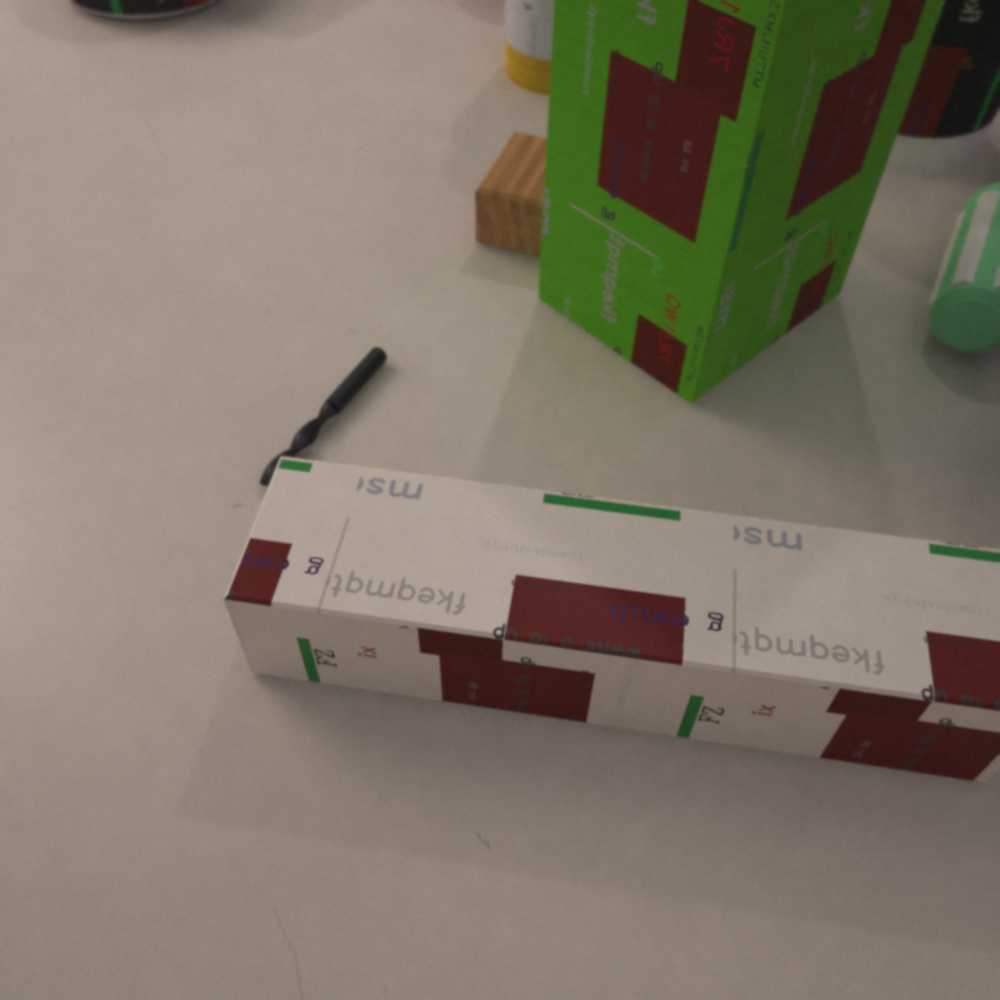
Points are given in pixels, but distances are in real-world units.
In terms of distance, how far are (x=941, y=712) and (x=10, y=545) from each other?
231 mm

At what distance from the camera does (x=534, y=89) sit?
0.409 meters

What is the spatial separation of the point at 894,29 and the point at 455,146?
0.183 meters

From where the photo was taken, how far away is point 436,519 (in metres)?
0.224

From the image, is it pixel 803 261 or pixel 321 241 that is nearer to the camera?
pixel 803 261

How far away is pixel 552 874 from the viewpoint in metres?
0.208

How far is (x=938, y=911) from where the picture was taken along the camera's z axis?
20.4cm

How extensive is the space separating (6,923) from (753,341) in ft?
0.808

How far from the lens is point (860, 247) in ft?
1.135

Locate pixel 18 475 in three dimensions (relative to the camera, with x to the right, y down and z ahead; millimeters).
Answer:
(-136, -7, 275)

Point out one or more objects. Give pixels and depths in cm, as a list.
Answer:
- block (513, 197): 32.5 cm

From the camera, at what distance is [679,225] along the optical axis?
25.9 centimetres

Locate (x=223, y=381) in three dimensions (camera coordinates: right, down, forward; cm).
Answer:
(-8.5, -3.6, 30.0)

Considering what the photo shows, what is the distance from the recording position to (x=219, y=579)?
0.833 feet

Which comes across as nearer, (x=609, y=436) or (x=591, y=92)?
(x=591, y=92)

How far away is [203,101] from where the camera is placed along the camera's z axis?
0.402m

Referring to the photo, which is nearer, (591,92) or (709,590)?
(709,590)

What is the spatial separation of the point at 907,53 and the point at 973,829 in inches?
7.67
